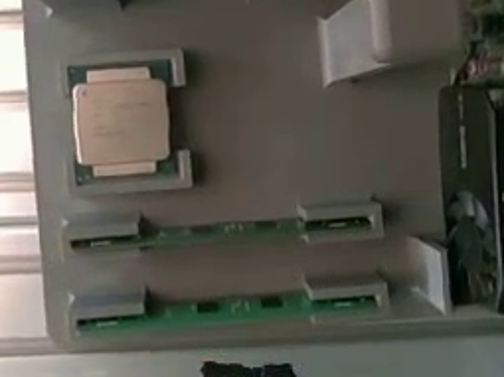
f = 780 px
Q: Tell me how far it is between the upright expansion card seen at <489, 192> and the grey holder seen at <263, 125>.
A: That's roughly 11.1 cm.
Q: Determine whether the square silver CPU seen at <125, 115> is narrower than 8.6 cm. (Y/N)
A: Y.
Q: Of the grey holder seen at <263, 125> and the upright expansion card seen at <489, 192>, which sits deeper in the scene?
A: The grey holder, by depth.
